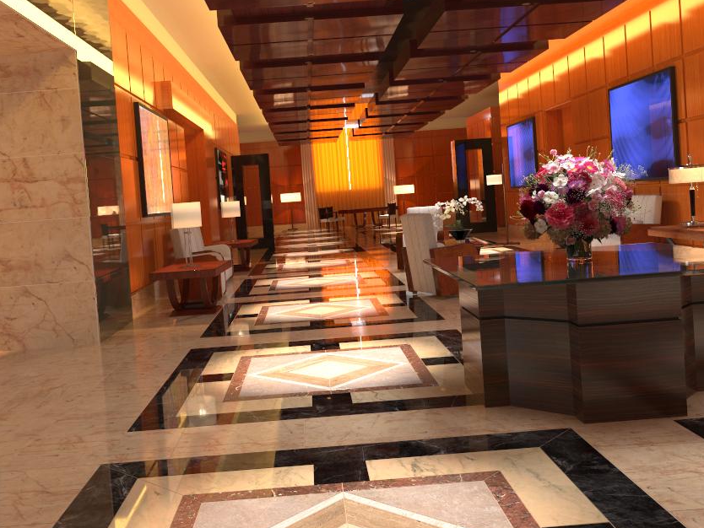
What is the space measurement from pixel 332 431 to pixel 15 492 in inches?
60.0

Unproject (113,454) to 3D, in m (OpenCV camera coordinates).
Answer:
(-1.20, 0.96, 3.78)

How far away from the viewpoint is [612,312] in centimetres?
377

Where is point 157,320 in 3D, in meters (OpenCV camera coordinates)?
(-2.15, 0.62, 8.22)

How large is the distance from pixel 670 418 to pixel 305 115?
15.4 meters

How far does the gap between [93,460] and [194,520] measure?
1.01 metres

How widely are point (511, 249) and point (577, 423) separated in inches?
420

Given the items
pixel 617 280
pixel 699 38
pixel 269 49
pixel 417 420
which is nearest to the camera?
pixel 617 280

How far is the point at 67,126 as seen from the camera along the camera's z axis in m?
6.76

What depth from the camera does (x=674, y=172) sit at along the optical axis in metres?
8.29

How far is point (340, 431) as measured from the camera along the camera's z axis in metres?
3.93

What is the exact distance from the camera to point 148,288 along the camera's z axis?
9641 millimetres

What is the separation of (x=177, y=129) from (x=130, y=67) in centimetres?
325

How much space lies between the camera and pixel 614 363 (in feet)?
12.4

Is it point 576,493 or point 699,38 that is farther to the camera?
point 699,38

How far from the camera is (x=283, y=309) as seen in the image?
836cm

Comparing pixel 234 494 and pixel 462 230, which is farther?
pixel 462 230

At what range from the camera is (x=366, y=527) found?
2790 mm

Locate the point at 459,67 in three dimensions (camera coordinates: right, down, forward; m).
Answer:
(1.85, -3.37, 12.78)

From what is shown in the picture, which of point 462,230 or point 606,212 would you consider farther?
point 462,230

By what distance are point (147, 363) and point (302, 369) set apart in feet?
4.59

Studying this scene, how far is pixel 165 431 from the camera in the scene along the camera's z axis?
4.11 meters

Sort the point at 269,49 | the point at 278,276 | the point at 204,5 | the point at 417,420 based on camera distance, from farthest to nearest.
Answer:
1. the point at 278,276
2. the point at 204,5
3. the point at 269,49
4. the point at 417,420
